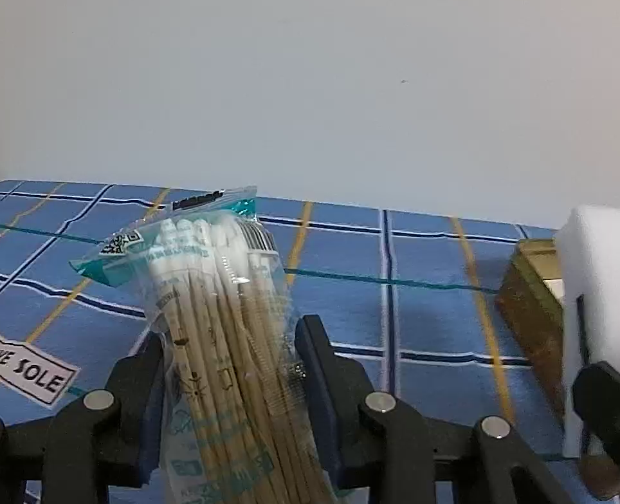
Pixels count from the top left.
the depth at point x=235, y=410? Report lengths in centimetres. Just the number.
9.1
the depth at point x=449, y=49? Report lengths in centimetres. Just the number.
31.9
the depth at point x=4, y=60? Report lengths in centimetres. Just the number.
34.9
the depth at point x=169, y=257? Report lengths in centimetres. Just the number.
9.9
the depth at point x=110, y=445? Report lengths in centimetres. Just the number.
6.3
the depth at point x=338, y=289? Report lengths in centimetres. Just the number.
30.3
